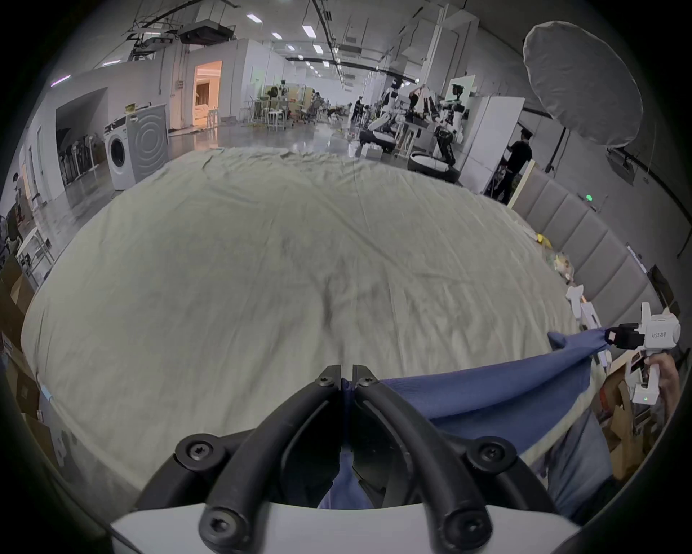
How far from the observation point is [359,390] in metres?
0.082

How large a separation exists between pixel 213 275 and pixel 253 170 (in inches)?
18.48

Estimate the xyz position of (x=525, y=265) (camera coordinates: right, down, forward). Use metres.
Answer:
(0.599, -0.041, 0.516)

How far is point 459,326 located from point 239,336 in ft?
1.037

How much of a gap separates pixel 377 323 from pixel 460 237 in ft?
1.318

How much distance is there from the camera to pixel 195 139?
10.131 feet

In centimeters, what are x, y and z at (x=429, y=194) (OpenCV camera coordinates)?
(31.8, -31.6, 70.2)

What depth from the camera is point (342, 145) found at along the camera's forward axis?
3.492 m

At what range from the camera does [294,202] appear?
450mm

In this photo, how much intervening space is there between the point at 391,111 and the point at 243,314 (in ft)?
13.578

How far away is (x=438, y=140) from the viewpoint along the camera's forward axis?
2218mm

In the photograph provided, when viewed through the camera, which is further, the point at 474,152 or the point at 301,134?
the point at 301,134

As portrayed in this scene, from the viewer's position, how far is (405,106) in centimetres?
287.2

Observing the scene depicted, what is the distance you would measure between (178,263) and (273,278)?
176 mm

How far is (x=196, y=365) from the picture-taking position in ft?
0.584

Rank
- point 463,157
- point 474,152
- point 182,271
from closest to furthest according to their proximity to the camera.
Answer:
point 182,271, point 474,152, point 463,157

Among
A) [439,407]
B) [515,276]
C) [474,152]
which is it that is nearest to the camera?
[439,407]

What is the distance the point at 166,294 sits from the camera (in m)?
0.225

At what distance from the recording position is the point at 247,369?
7.56 inches

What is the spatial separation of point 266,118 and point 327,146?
2.259 m

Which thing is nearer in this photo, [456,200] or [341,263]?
[341,263]

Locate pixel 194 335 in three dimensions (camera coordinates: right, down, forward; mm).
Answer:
(-186, 70, 200)

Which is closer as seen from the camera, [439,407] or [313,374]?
[439,407]
